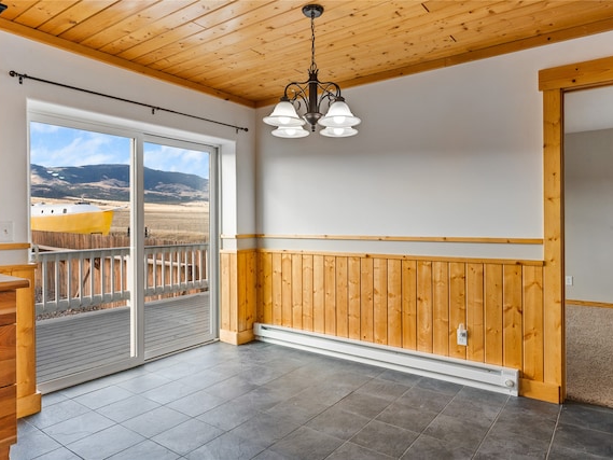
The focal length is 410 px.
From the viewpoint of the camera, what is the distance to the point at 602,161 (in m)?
5.65

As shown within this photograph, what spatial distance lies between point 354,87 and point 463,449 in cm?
301

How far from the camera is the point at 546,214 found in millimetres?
2871

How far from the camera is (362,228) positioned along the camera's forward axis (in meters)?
3.76

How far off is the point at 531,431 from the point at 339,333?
1.79 metres

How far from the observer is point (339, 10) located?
2.51 m

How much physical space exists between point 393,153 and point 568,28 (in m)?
1.49

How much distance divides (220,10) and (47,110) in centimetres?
154

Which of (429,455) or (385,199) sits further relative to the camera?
(385,199)

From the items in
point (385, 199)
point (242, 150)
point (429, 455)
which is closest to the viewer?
point (429, 455)

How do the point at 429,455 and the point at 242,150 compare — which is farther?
the point at 242,150

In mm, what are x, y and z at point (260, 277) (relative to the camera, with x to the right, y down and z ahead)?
(-504, 518, 4471)

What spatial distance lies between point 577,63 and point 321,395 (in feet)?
9.69

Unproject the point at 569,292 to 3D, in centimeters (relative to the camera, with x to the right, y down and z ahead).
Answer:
(386, 92, 589)

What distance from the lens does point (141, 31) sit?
9.33ft

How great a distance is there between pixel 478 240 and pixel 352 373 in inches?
59.1

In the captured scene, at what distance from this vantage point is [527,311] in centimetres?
296

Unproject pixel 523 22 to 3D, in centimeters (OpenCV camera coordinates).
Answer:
(144, -138, 267)

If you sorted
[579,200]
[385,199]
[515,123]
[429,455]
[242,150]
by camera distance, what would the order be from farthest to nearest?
[579,200] > [242,150] > [385,199] > [515,123] > [429,455]

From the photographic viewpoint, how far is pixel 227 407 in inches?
110

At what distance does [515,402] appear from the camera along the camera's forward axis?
284 cm

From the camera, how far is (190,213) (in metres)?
4.26

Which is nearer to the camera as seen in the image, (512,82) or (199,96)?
(512,82)
